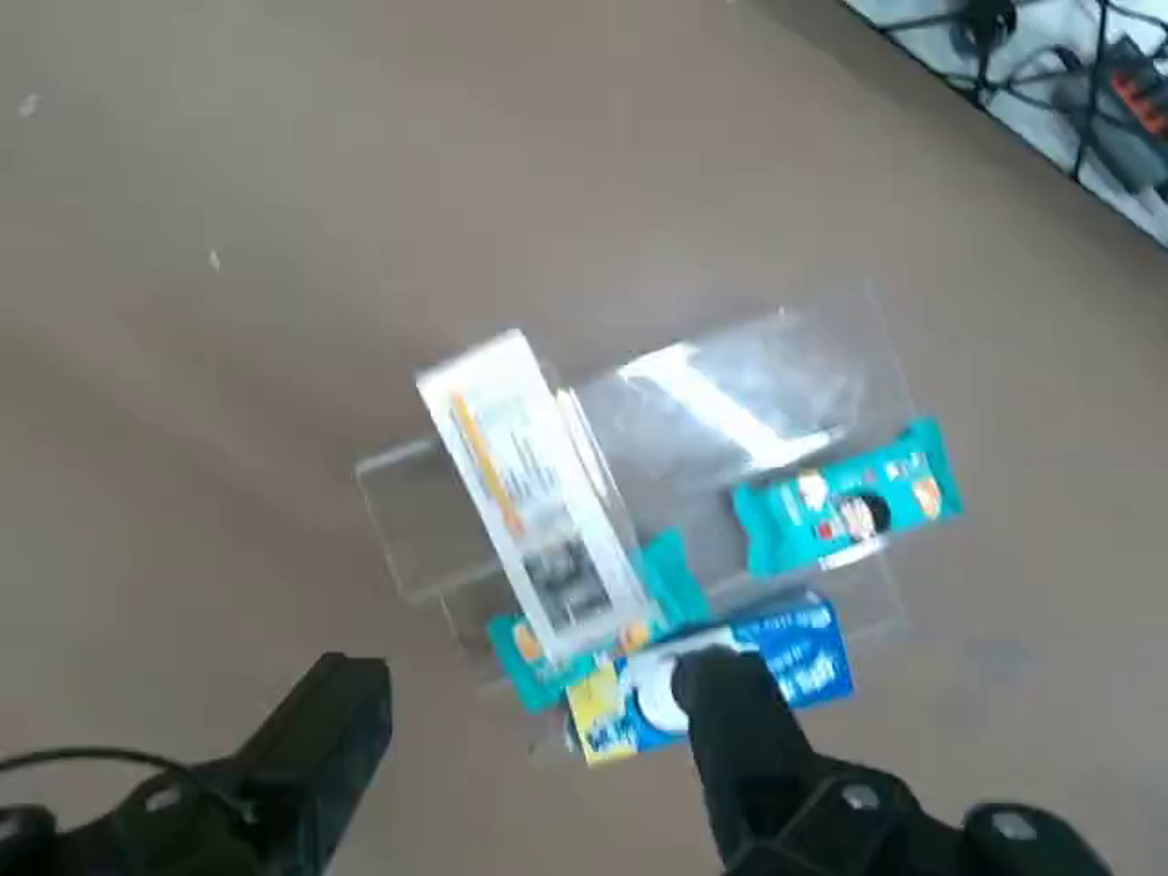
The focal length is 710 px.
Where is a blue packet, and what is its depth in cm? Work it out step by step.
Location: (895, 488)
Endpoints: (747, 531), (947, 463)
Span in the image = sqrt((947 - 747)^2 + (531 - 463)^2) = 211 px
Actual span: about 11.8 cm
Distance = focal length * actual span / span in the image = 710 * 11.8 / 211 = 39.7 cm
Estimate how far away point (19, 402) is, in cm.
52.3
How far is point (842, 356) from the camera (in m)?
0.410
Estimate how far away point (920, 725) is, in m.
0.529
